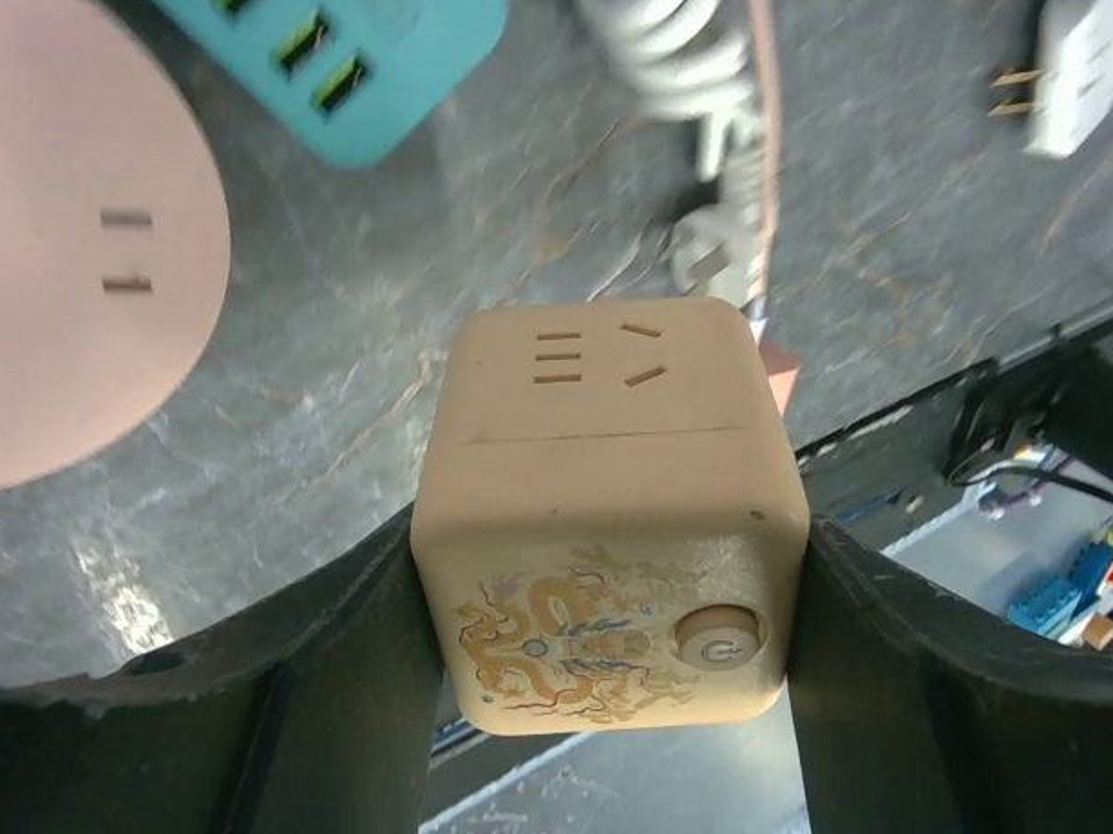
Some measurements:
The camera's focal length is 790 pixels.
<question>Relative to the plug at (608, 534), where is the teal power strip at (348, 42) along the camera's left/right, up/down and forward/back axes?
1. 5 centimetres left, 8 centimetres down, 3 centimetres forward
2. 5 centimetres right, 8 centimetres down, 3 centimetres forward
3. 5 centimetres right, 8 centimetres up, 3 centimetres forward
4. 5 centimetres left, 8 centimetres up, 3 centimetres forward</question>
<answer>4. 5 centimetres left, 8 centimetres up, 3 centimetres forward</answer>
<question>Fingers open to 2 centimetres. Is the plug at (608, 534) too wide for them?
1. Yes
2. No</question>
<answer>1. Yes</answer>
